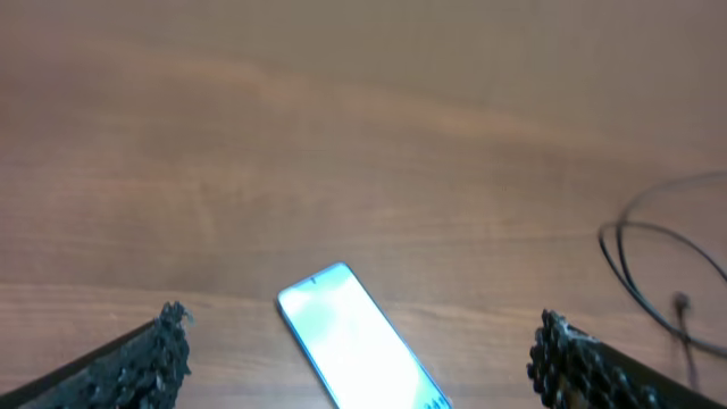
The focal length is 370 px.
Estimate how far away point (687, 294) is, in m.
0.450
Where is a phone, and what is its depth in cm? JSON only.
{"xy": [372, 373], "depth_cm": 29.0}
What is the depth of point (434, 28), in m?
0.531
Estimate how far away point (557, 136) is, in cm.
62.2
